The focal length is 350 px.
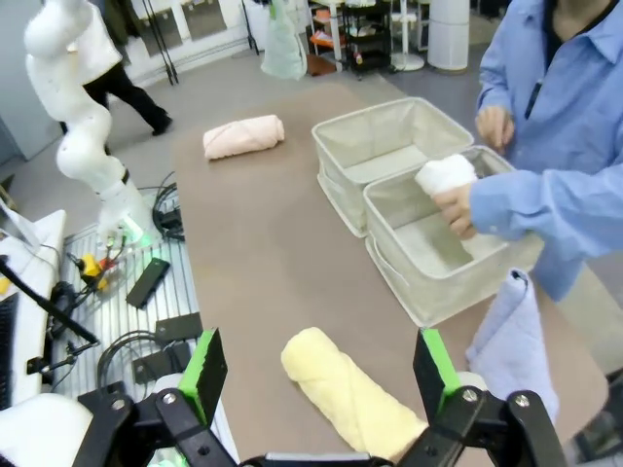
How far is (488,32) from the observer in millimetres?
3543

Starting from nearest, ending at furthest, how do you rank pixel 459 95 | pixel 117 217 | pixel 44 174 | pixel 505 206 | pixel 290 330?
pixel 505 206
pixel 290 330
pixel 117 217
pixel 459 95
pixel 44 174

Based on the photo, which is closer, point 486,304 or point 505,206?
point 505,206

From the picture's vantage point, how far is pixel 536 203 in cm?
40.9

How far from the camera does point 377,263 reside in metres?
0.64

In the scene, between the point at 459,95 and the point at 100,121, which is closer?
the point at 100,121

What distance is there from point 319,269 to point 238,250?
0.18 m

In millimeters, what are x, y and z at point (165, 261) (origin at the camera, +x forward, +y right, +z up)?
(905, -397, -55)

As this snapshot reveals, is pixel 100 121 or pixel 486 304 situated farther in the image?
pixel 100 121

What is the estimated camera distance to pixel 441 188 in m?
0.52

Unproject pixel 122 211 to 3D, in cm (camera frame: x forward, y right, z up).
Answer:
(90.9, -54.3, 8.4)

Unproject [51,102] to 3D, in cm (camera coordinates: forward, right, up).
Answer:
(62.1, -61.1, 32.4)

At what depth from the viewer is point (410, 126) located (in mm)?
805

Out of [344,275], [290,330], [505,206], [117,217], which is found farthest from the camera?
[117,217]

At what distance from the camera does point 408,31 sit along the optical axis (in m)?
2.85

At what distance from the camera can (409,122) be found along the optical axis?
2.601 ft

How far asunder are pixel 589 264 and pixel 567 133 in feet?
4.85

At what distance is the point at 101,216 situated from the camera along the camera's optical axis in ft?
3.01

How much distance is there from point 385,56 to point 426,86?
49.2cm

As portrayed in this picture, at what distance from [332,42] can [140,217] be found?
2731 mm

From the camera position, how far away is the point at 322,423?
480mm

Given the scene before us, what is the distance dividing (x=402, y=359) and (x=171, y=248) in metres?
0.71

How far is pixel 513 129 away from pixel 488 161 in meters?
0.10
